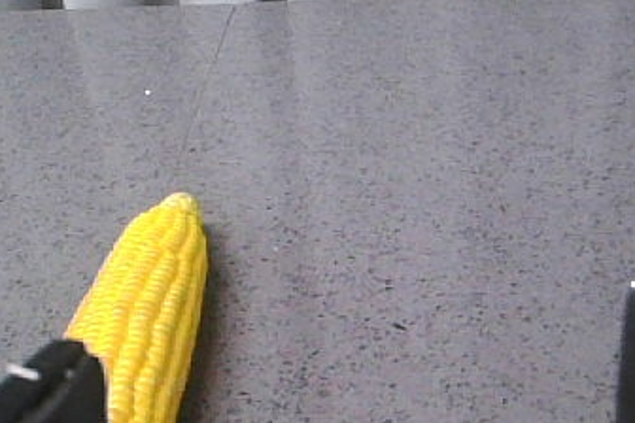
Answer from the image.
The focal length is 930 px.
The corn lies to the gripper's left.
Only counting the approach direction, the corn is forward of the fingertip plane by 202 millimetres.
